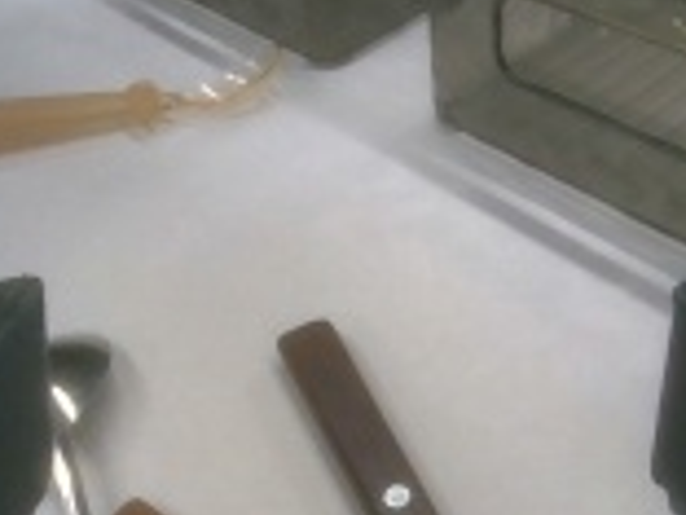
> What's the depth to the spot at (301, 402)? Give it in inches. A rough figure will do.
About 10 inches from the camera.
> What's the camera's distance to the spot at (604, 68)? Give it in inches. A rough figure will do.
Looks like 14 inches.
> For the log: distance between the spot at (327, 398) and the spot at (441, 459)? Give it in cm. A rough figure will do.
It's about 3 centimetres.
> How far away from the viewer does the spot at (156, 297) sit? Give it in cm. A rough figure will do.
Somewhere near 29 centimetres.
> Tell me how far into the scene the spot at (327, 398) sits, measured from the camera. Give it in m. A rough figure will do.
I'd estimate 0.24 metres.
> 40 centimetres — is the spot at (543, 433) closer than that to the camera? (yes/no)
yes
